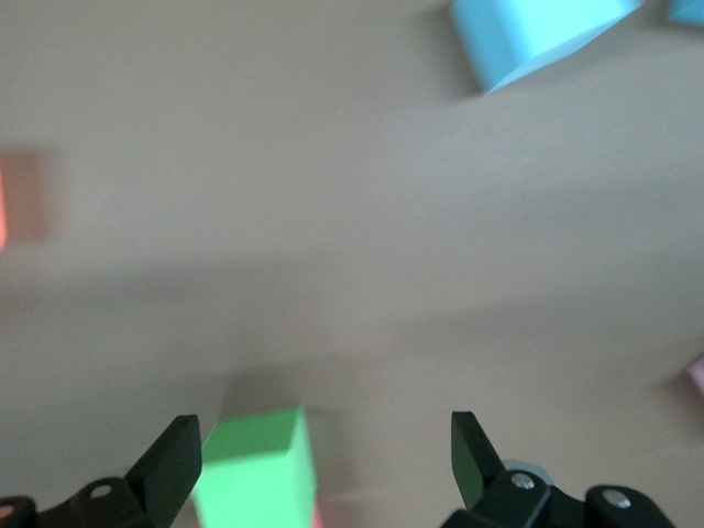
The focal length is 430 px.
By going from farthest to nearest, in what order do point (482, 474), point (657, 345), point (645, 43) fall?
point (657, 345)
point (645, 43)
point (482, 474)

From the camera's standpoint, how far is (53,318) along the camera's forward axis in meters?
0.286

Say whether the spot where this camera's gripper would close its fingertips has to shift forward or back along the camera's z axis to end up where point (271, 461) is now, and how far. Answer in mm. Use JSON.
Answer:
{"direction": "forward", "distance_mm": 74}

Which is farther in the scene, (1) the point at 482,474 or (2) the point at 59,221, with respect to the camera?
(2) the point at 59,221

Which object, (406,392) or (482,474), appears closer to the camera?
(482,474)

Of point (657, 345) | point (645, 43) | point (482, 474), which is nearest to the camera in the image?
point (482, 474)

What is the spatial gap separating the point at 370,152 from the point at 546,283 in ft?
0.493

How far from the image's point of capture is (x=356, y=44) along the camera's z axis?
27.1cm

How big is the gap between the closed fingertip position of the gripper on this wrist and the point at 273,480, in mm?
104

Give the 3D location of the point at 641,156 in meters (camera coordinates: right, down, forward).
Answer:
(0.194, -0.074, 0.285)

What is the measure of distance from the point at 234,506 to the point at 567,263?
0.260m

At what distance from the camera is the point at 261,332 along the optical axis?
11.44 inches

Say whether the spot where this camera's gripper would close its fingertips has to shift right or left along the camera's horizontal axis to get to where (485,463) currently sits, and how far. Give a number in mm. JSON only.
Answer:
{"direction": "right", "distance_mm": 46}

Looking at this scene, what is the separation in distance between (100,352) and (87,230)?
84 millimetres

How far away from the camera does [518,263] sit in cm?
29.1

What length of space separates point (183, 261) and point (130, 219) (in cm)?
4.4

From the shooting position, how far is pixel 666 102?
282 mm

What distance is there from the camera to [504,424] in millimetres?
304

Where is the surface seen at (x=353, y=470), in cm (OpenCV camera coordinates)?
(-0.1, 14.7, 30.5)

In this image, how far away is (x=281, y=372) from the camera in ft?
0.966

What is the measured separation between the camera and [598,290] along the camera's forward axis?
29.5cm

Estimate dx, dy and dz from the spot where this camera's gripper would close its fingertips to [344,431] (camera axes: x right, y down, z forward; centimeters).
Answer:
(0.4, 5.8, 13.7)

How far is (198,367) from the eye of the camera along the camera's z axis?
29.2cm

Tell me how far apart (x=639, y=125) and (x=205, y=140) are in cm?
28.9

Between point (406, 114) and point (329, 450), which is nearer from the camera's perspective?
point (406, 114)

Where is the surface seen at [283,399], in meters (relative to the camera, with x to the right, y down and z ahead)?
(-0.050, 0.094, 0.297)

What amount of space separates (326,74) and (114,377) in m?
0.250
